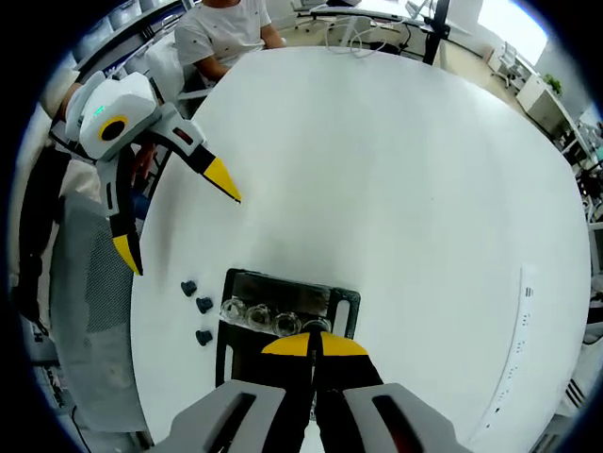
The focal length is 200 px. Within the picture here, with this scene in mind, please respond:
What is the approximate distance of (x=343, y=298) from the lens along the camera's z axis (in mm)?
177

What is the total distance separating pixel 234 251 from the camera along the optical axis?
20.7cm

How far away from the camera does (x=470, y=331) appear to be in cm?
16.0

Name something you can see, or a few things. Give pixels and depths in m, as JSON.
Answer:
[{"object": "others", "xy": [247, 314], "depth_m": 0.141}]

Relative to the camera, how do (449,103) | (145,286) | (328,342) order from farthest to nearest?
(449,103) > (145,286) > (328,342)

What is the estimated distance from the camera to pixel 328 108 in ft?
0.796

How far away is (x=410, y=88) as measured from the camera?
0.247 meters

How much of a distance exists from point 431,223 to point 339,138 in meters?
0.151

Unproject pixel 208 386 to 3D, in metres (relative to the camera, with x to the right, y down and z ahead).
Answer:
(-0.127, 0.180, 0.172)

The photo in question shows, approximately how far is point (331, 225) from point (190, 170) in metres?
0.218

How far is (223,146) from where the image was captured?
9.58 inches

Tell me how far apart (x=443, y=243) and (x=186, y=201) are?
1.062ft

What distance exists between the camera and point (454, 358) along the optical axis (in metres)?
0.155

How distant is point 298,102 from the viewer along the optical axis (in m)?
0.251

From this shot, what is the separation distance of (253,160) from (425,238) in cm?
22.2

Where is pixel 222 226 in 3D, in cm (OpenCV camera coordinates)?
(-10.3, -1.5, 21.5)

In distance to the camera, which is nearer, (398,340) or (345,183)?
(398,340)

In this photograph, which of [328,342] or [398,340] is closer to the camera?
[328,342]
